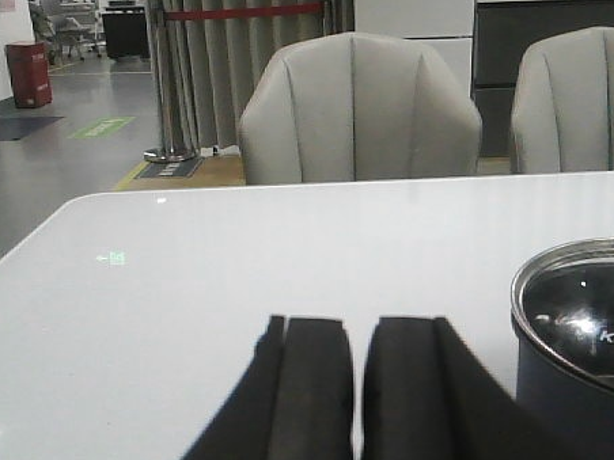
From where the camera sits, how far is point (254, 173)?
1.297 metres

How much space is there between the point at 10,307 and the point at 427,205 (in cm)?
47.0

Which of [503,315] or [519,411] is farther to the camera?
[503,315]

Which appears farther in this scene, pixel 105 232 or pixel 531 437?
pixel 105 232

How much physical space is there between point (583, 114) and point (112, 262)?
102.1 centimetres

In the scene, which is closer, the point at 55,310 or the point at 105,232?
the point at 55,310

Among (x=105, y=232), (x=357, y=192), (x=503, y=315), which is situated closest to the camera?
(x=503, y=315)

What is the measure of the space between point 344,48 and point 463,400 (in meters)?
1.350

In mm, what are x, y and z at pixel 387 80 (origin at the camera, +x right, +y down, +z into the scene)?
(166, -308, 1355)

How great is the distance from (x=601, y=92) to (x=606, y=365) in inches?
45.95

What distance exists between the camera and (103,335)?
55.9 centimetres

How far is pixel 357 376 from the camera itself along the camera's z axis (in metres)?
0.470

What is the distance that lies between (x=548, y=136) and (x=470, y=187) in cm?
49.5

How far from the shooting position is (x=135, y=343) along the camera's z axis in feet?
1.783

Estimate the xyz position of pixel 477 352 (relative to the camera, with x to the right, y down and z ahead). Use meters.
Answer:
(0.129, 0.093, 0.501)

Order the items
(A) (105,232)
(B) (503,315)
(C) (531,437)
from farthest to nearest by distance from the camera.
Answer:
(A) (105,232), (B) (503,315), (C) (531,437)

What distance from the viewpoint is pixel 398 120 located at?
1.352m

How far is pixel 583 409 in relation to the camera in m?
0.321

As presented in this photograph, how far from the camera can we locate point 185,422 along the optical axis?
0.447m

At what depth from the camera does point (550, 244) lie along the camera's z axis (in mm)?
686

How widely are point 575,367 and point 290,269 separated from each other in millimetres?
374

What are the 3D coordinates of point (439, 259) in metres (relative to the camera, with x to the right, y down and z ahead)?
(0.134, 0.030, 0.668)

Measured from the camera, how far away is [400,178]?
1.370 m
